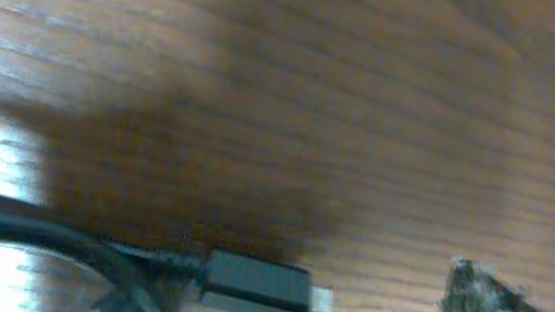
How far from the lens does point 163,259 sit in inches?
3.87

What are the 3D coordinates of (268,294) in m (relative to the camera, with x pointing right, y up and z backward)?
(-0.002, -0.028, -0.100)

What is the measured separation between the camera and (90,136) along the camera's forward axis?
0.090 meters

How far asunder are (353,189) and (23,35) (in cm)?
7.0

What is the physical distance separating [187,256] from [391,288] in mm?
49

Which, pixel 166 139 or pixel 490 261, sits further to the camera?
pixel 490 261

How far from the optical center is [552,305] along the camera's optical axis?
5.27 inches

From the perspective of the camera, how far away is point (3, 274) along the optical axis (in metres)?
0.090

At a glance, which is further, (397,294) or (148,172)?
(397,294)

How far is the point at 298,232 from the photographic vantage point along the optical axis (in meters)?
0.106

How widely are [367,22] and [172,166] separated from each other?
4.9 cm

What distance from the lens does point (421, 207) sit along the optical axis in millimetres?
115

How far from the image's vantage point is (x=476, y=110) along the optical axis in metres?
0.114

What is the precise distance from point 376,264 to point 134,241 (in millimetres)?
54

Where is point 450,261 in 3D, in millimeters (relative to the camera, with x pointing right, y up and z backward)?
(42, -26, -120)

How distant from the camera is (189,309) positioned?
0.335 ft

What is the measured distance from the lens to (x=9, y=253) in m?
0.090

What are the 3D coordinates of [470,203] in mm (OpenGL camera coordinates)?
(47, -11, -119)

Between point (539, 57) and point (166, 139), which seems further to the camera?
point (539, 57)

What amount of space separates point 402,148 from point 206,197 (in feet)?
0.146
